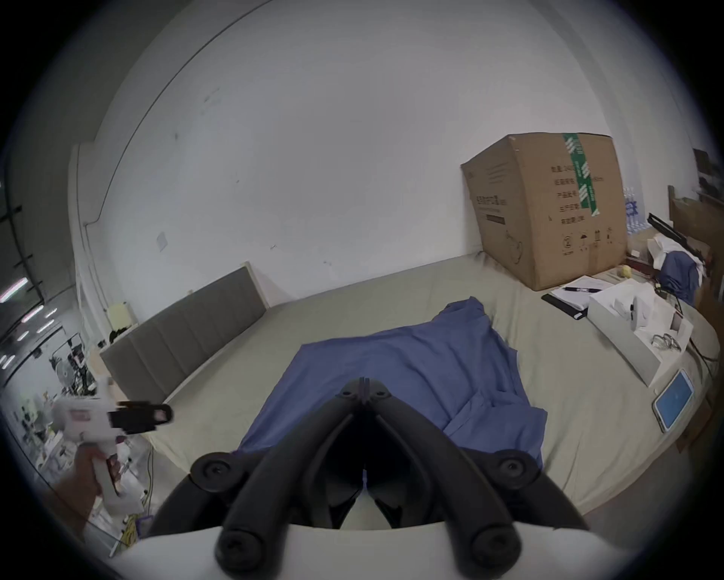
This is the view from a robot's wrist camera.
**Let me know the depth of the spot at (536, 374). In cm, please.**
Roughly 31.1 centimeters from the viewpoint.

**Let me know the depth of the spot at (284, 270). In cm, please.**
Roughly 140.2 centimeters from the viewpoint.

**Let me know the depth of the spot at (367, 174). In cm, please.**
Roughly 107.6 centimeters from the viewpoint.

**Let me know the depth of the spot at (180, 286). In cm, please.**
Roughly 168.6 centimeters from the viewpoint.

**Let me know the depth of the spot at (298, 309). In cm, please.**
Roughly 120.3 centimeters from the viewpoint.

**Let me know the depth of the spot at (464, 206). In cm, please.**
Roughly 104.2 centimeters from the viewpoint.

